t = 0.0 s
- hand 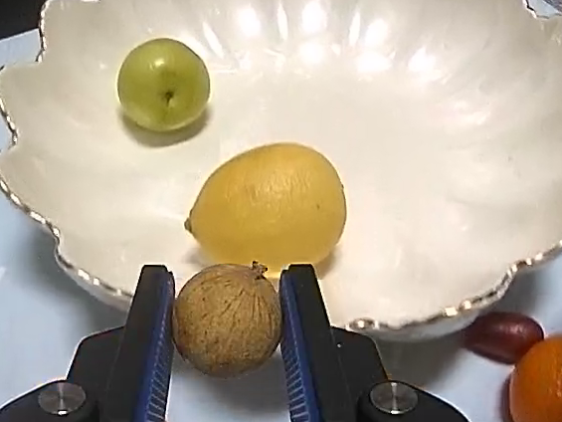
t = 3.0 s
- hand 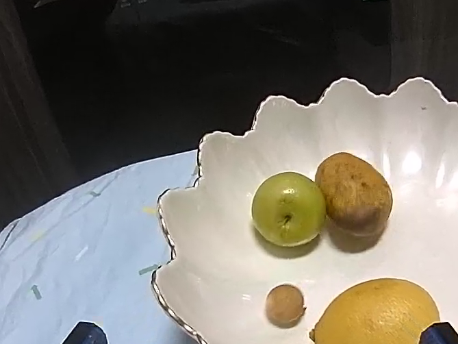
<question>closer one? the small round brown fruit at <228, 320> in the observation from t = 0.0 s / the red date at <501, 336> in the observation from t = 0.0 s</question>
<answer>The small round brown fruit sits closer.</answer>
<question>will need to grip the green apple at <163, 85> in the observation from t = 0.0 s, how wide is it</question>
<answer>I'd say 0.048 m.</answer>
